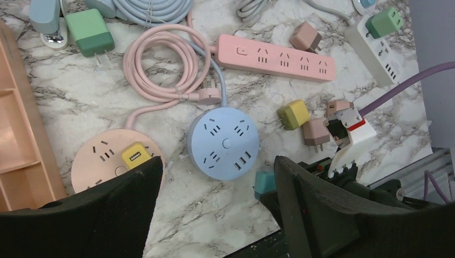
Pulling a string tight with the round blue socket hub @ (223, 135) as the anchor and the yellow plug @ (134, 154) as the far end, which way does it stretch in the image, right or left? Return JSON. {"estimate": "left"}
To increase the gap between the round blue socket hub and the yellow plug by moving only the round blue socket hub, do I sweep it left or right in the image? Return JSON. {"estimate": "right"}
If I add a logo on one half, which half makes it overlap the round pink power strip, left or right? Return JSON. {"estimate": "left"}
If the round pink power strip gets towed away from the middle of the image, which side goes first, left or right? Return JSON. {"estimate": "left"}
